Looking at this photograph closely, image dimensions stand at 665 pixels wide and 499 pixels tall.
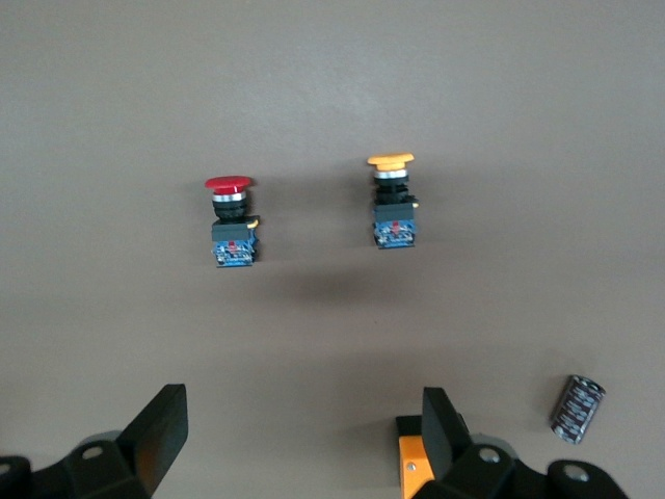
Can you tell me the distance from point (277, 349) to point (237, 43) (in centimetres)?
28.6

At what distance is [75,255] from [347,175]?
274mm

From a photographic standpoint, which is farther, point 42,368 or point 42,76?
point 42,368

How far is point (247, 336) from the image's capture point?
40.6 centimetres

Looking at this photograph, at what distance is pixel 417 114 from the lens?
347 mm

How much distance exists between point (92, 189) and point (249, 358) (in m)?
0.22

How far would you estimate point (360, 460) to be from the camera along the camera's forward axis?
44.3 cm

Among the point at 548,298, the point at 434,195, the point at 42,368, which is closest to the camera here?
the point at 434,195

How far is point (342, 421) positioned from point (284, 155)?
28.3cm

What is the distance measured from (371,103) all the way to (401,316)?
202 millimetres

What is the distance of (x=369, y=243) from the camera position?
14.90 inches

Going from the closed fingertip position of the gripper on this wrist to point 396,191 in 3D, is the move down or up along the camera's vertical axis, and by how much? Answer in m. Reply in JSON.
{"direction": "up", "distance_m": 0.110}

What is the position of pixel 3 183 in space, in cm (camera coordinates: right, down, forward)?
(-30.8, -6.3, 37.0)

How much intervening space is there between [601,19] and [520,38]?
65mm

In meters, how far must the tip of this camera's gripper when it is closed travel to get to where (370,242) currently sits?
0.23

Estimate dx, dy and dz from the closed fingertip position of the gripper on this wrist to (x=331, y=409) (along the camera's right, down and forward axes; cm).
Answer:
(0.7, 10.8, 26.3)

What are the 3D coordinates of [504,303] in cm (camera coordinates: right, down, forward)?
(16.6, 5.1, 39.2)

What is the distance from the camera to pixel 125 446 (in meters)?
0.11

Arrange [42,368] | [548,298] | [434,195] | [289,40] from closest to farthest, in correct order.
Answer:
[289,40], [434,195], [548,298], [42,368]

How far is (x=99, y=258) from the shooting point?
38.7 cm

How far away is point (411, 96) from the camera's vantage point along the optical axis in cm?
34.4

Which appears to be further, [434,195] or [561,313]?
[561,313]

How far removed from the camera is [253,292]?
1.290ft

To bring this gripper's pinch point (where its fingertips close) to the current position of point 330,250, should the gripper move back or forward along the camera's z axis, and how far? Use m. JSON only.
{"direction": "forward", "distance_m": 0.217}

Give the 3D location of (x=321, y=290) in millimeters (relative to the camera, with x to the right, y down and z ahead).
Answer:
(-13, 38, 392)

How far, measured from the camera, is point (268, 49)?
336 mm
